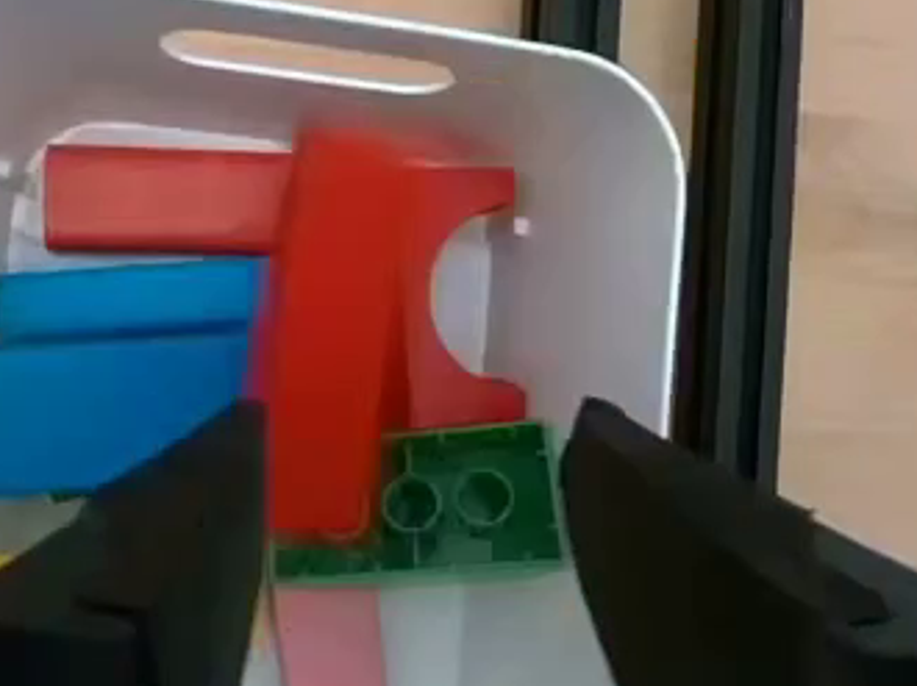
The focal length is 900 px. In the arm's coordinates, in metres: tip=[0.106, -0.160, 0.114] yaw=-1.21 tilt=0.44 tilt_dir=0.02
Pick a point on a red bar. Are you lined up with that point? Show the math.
Red bar: pixel (332, 329)
Where the gripper would land: (343, 391)
Gap right in the picture: about -0.002 m
Gap up in the picture: about 0.012 m
Picture right, in the arm's axes = (cos(yaw), sin(yaw)) = (cos(-1.21), sin(-1.21)) = (0.353, -0.936)
Picture up, in the arm's axes = (-sin(yaw), cos(yaw)) = (0.936, 0.353)
Move = gap right * picture right + gap up * picture up = -0.002 * (0.353, -0.936) + 0.012 * (0.936, 0.353) = (0.011, 0.006) m
Target = tip + move = (0.106, -0.160) + (0.011, 0.006) = (0.117, -0.154) m
Distance to move = sqrt(0.011^2 + 0.006^2) = 0.013 m
Lined up (within 0.02 m)? 0.013 < 0.02, so yes
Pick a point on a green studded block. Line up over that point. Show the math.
Green studded block: pixel (454, 506)
Where the gripper would land: (343, 391)
Gap right in the picture: about 0.028 m
Gap up in the picture: about -0.027 m
Picture right, in the arm's axes = (cos(yaw), sin(yaw)) = (cos(-1.21), sin(-1.21)) = (0.353, -0.936)
Picture up, in the arm's axes = (-sin(yaw), cos(yaw)) = (0.936, 0.353)
Move = gap right * picture right + gap up * picture up = 0.028 * (0.353, -0.936) + (-0.027) * (0.936, 0.353) = (-0.015, -0.036) m
Target = tip + move = (0.106, -0.160) + (-0.015, -0.036) = (0.091, -0.196) m
Distance to move = sqrt((-0.015)^2 + (-0.036)^2) = 0.039 m
Lined up already (within 0.02 m)? 0.039 >= 0.02, so no
